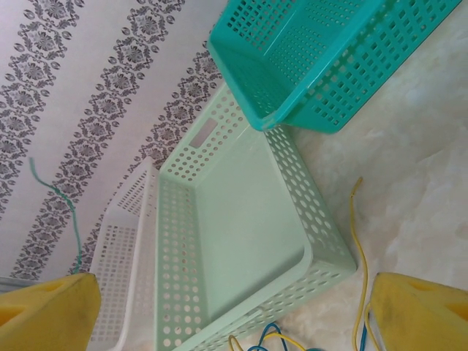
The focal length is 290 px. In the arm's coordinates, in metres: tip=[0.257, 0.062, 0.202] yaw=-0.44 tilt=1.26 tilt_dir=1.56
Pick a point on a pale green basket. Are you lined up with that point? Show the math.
Pale green basket: at (251, 244)
Going straight down, the gripper lands at: (464, 330)
Offset right in the image: about -0.203 m
Offset up in the image: about 0.122 m
Image right, in the arm's axes = (cos(yaw), sin(yaw)) = (cos(-0.44), sin(-0.44)) = (0.905, -0.426)
Image up, in the arm's axes = (-sin(yaw), cos(yaw)) = (0.426, 0.905)
Move = offset right * image right + offset up * image up = -0.203 * (0.905, -0.426) + 0.122 * (0.426, 0.905) = (-0.132, 0.197) m
Goal = tip + move = (0.257, 0.062) + (-0.132, 0.197) = (0.125, 0.259) m
Length of the move = sqrt((-0.132)^2 + 0.197^2) = 0.237 m
Lined up (within 0.02 m)? 0.237 >= 0.02, so no
